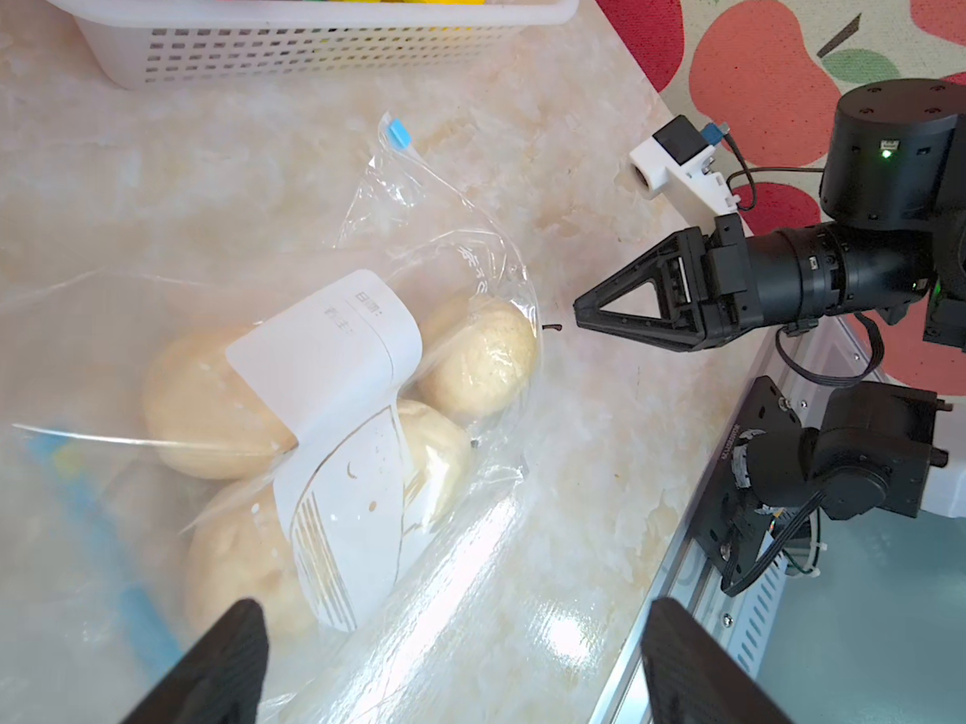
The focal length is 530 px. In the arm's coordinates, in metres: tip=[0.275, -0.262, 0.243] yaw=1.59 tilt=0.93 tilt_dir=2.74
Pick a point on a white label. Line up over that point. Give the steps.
White label: at (327, 350)
Where the gripper would land: (294, 575)
Error right in the picture ≈ -0.004 m
Error up in the picture ≈ 0.075 m
Picture right, in the arm's axes = (cos(yaw), sin(yaw)) = (cos(1.59), sin(1.59)) = (-0.019, 1.000)
Picture up, in the arm's axes = (-sin(yaw), cos(yaw)) = (-1.000, -0.019)
Move = error right × picture right + error up × picture up = -0.004 × (-0.019, 1.000) + 0.075 × (-1.000, -0.019) = (-0.075, -0.005) m
New position = tip + move = (0.275, -0.262) + (-0.075, -0.005) = (0.200, -0.267) m
Distance to move = √((-0.075)² + (-0.005)²) = 0.075 m
Lined up to begin with (within 0.02 m)? 0.075 ≥ 0.02, so no
